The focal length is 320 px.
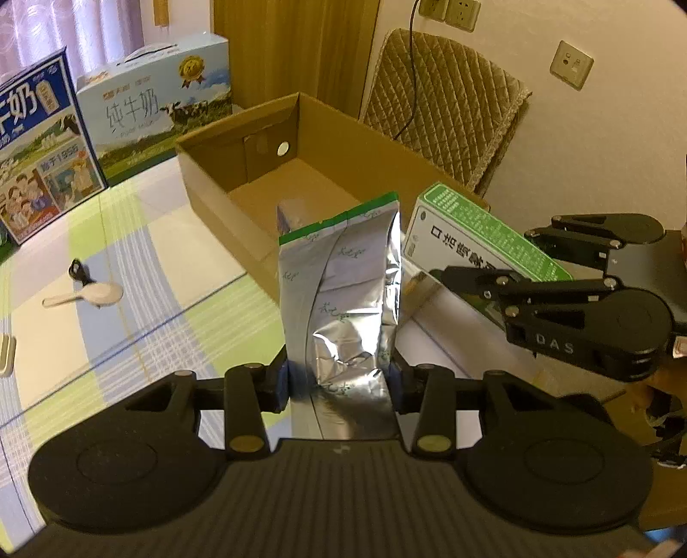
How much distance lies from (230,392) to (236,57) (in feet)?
2.419

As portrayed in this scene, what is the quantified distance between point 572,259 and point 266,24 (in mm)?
743

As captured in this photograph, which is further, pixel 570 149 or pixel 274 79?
pixel 274 79

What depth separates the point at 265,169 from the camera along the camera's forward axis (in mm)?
496

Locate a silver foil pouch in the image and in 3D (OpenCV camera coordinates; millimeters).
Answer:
(343, 292), at (1, 7, 127)

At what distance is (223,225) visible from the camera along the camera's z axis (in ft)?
1.148

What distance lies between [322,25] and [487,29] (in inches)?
16.21

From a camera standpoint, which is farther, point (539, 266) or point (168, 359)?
point (168, 359)

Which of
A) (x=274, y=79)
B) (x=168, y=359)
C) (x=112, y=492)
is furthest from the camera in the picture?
(x=274, y=79)

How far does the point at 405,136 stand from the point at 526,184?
0.353m

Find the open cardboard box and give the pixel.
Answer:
[223,189]

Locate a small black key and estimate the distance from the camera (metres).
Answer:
(77, 273), 0.340 metres

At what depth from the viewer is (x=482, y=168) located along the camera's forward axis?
0.689m

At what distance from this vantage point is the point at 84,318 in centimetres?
31.9

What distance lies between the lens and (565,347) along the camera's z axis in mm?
113

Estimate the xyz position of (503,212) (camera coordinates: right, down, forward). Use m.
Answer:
(0.449, -0.174, 0.802)

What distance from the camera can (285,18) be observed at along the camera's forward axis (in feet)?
1.833

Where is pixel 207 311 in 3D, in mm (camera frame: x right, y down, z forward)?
(-160, 44, 356)

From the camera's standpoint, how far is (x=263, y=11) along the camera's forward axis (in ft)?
1.678

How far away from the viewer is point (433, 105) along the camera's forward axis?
2.332 ft
